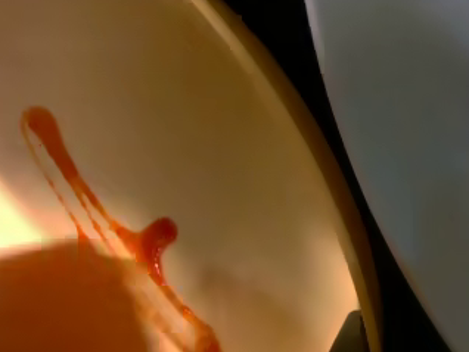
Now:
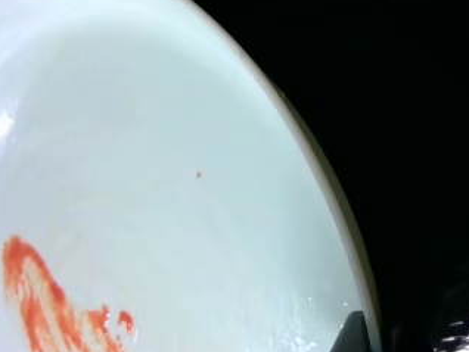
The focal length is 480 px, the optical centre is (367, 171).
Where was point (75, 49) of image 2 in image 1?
out of view
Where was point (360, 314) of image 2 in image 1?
on the gripper
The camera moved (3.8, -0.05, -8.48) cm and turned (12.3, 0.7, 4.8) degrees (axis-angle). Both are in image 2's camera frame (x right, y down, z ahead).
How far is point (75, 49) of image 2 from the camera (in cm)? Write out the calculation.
Same point in image 1: out of view, so can't triangulate
Depth ≈ 12.1 cm
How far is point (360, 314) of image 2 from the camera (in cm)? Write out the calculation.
Same point in image 1: it moves with the camera, so can't triangulate
Depth ≈ 8.9 cm
